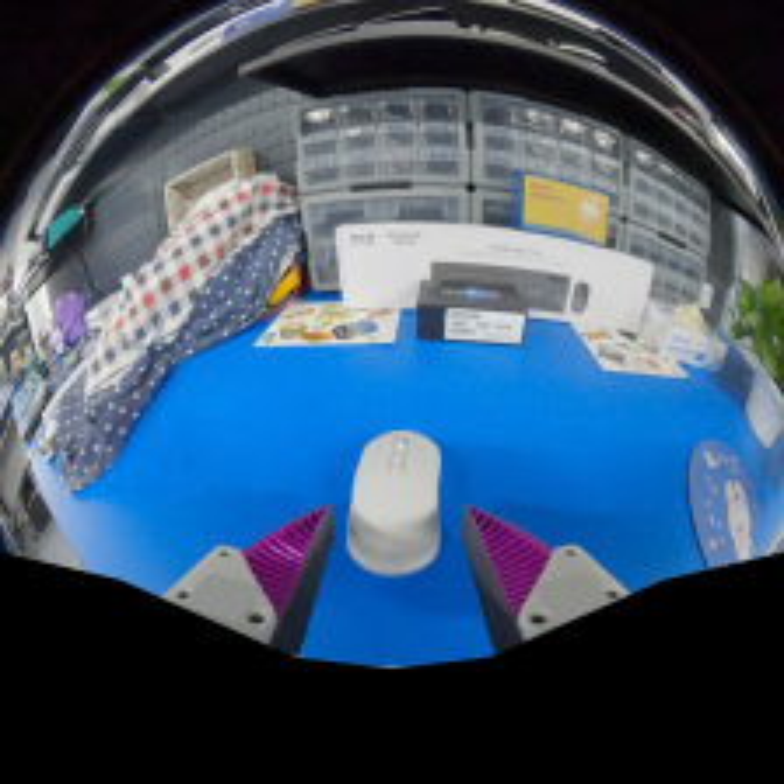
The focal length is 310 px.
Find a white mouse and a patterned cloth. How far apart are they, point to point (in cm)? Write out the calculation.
White mouse: at (393, 519), depth ≈ 17.9 cm
Patterned cloth: at (152, 306), depth ≈ 33.3 cm
Gap across the image ≈ 41.2 cm
Depth gap = 33.3 - 17.9 = 15.4 cm
Straight-line distance = √(gap across the image² + depth gap²) = √(41.2² + 15.4²) = 44.0 cm
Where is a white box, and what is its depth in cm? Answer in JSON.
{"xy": [383, 264], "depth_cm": 43.0}
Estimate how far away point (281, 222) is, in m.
0.45
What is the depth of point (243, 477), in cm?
23.9
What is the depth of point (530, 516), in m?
0.20
